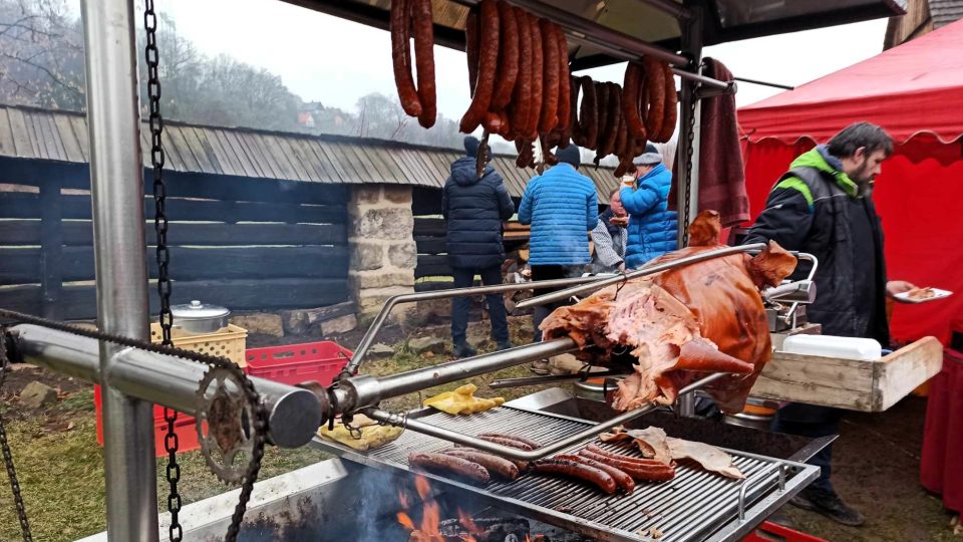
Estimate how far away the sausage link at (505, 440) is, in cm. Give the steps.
Opposite edges: (479, 434), (540, 446)
Physical size ≈ 26.7 cm
Size in the image = sqrt((540 - 479)^2 + (446 - 434)^2) = 62 px
Focal length ≈ 630 px
Depth = focal length * physical size / size in the image = 630 * 26.7 / 62 = 271.3 cm
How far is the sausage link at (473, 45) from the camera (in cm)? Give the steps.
Opposite edges: (473, 6), (472, 96)
Physical size ≈ 36.9 cm
Size in the image = sqrt((473 - 472)^2 + (96 - 6)^2) = 90 px
Depth = focal length * physical size / size in the image = 630 * 36.9 / 90 = 258.3 cm
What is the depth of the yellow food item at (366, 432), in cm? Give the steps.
Opposite edges: (318, 433), (403, 428)
Physical size ≈ 39.3 cm
Size in the image = sqrt((403 - 318)^2 + (433 - 428)^2) = 85 px
Depth = focal length * physical size / size in the image = 630 * 39.3 / 85 = 291.3 cm
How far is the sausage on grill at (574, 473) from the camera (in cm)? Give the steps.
Opposite edges: (536, 462), (617, 486)
Physical size ≈ 34.1 cm
Size in the image = sqrt((617 - 536)^2 + (486 - 462)^2) = 84 px
Depth = focal length * physical size / size in the image = 630 * 34.1 / 84 = 255.8 cm
